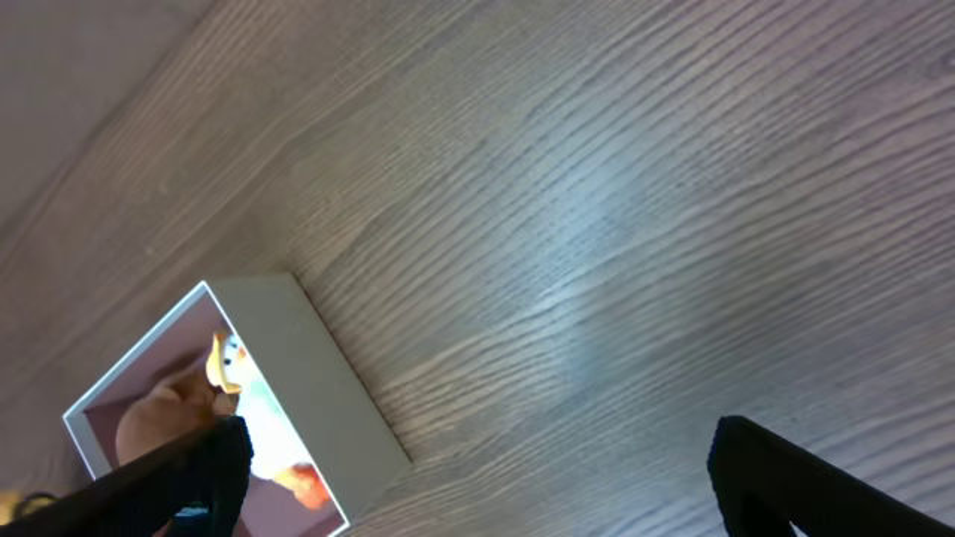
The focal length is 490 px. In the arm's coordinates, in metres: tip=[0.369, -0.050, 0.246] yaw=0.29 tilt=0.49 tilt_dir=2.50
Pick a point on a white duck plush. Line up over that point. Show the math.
White duck plush: pixel (284, 467)
Spot straight below the gripper: (585, 302)
Offset right in the image ≈ -0.206 m
Offset up in the image ≈ -0.122 m
Image right, in the arm's axes = (cos(yaw), sin(yaw)) = (cos(0.29), sin(0.29)) = (0.958, 0.286)
Image up, in the arm's axes = (-sin(yaw), cos(yaw)) = (-0.286, 0.958)
Move = offset right × image right + offset up × image up = -0.206 × (0.958, 0.286) + (-0.122) × (-0.286, 0.958) = (-0.162, -0.176) m
New position = tip + move = (0.369, -0.050) + (-0.162, -0.176) = (0.207, -0.226) m
Length of the move = √((-0.162)² + (-0.176)²) = 0.239 m
Already lined up (within 0.02 m)? 0.239 ≥ 0.02, so no
